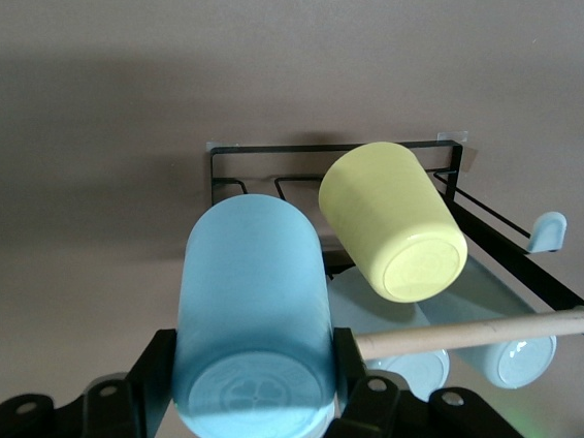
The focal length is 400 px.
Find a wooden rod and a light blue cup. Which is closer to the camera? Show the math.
Wooden rod: pixel (462, 335), depth ≈ 22.4 cm
Light blue cup: pixel (254, 319), depth ≈ 13.3 cm
Compare the depths: 13.3 < 22.4
Answer: light blue cup
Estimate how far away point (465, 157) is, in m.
0.389
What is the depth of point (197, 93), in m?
0.318
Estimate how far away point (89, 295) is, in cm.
37.1
